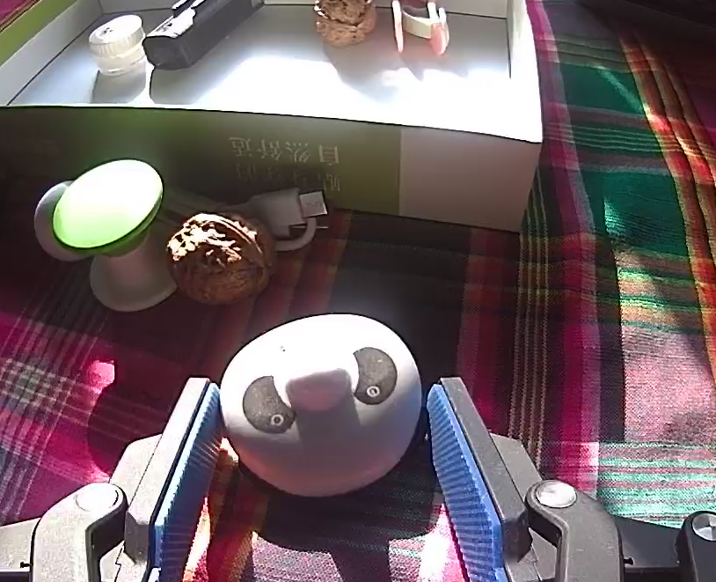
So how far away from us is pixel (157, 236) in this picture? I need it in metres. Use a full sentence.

From the viewpoint of this photo, pixel (157, 236) is 0.15 meters away.

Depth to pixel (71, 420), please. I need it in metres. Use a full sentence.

The image puts pixel (71, 420) at a depth of 0.13 meters.

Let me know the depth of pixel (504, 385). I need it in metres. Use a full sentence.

From the lens, pixel (504, 385) is about 0.13 meters away.

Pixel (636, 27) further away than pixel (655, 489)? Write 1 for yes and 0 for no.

1

